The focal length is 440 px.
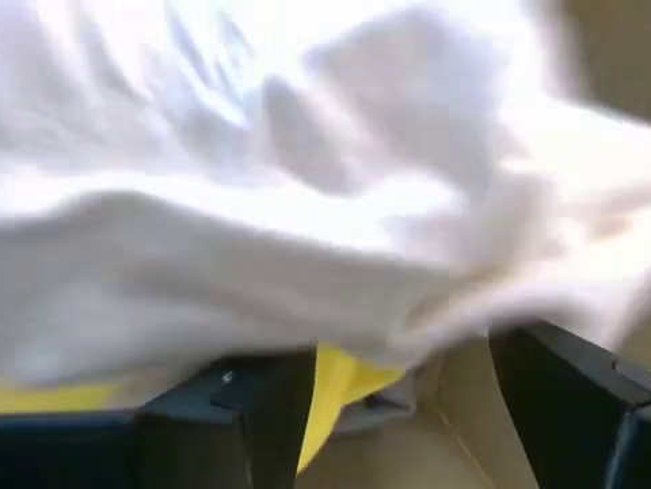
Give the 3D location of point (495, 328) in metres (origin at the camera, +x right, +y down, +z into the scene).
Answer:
(0.038, 0.019, 0.095)

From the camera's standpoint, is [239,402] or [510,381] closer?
[239,402]

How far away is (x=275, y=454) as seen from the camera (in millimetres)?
75

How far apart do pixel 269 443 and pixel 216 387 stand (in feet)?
0.04

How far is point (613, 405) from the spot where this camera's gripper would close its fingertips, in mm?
53

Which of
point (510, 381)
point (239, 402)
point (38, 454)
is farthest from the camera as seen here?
point (510, 381)

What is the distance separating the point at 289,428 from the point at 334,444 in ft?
0.63

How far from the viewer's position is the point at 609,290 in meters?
0.08

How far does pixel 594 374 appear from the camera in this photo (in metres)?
0.07

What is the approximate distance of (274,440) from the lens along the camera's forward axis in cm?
7.3

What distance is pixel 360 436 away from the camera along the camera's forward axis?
0.27 metres

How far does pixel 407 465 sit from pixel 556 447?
0.20 meters

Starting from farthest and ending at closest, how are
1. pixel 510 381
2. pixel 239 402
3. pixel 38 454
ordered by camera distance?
1. pixel 510 381
2. pixel 239 402
3. pixel 38 454

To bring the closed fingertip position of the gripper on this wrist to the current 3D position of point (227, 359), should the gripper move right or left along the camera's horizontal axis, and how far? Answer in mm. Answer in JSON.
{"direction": "left", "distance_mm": 37}

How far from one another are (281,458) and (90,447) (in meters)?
0.05

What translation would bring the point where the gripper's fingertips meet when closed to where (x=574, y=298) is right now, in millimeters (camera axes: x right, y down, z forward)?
(28, -8, -26)

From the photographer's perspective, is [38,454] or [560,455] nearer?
[38,454]

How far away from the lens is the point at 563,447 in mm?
71

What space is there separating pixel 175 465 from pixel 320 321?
0.04 meters

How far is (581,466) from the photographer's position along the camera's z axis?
6.6 cm

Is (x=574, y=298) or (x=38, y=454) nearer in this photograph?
(x=38, y=454)

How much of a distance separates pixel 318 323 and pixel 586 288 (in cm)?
5.3

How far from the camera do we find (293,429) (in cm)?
8.4

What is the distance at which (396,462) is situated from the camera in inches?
9.84

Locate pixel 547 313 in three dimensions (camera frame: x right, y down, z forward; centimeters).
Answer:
(4.4, 1.4, 8.3)

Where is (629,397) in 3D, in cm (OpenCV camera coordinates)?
(4.3, 2.2, 5.8)
